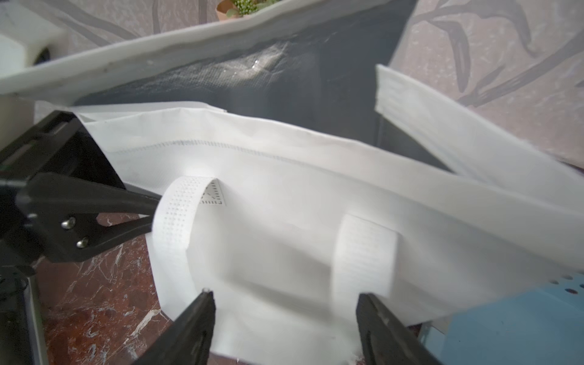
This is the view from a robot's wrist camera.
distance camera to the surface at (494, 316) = 235 mm
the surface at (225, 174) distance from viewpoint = 125 mm
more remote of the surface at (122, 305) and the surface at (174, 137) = the surface at (122, 305)
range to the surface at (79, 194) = 125 mm
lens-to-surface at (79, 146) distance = 151 mm
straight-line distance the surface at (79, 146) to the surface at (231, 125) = 133 mm
